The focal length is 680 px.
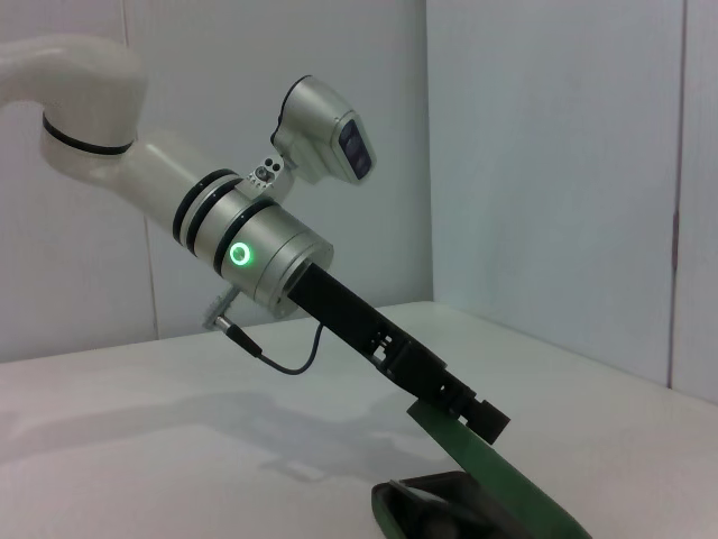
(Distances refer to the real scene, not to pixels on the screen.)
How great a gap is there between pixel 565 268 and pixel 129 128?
47.8 centimetres

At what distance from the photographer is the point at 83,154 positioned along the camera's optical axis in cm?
39.1

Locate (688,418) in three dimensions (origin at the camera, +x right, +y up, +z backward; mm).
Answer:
(263, -120, -561)

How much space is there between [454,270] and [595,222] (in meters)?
0.256

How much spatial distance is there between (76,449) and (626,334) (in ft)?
1.622

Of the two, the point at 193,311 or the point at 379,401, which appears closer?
the point at 379,401

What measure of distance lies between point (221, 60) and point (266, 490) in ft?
1.652

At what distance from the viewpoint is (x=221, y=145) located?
2.585 feet

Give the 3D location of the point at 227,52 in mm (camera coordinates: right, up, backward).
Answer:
(-157, 246, -769)

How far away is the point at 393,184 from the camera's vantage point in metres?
0.910

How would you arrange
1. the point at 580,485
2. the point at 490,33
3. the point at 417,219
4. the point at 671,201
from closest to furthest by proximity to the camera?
1. the point at 580,485
2. the point at 671,201
3. the point at 490,33
4. the point at 417,219

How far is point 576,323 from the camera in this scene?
2.336 ft

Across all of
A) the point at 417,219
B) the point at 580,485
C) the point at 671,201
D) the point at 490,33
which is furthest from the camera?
the point at 417,219

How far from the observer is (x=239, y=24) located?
2.523 ft

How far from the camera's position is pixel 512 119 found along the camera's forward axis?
757 millimetres

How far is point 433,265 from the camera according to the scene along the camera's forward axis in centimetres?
94.2

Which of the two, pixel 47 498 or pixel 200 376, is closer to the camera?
pixel 47 498

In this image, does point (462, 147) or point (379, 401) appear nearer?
point (379, 401)

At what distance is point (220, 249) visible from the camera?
380 millimetres

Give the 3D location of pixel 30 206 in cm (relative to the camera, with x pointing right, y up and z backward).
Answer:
(-34.7, 6.7, -70.8)

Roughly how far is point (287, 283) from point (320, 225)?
0.504m

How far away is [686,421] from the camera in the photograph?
1.823 ft

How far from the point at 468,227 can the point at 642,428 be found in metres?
0.374
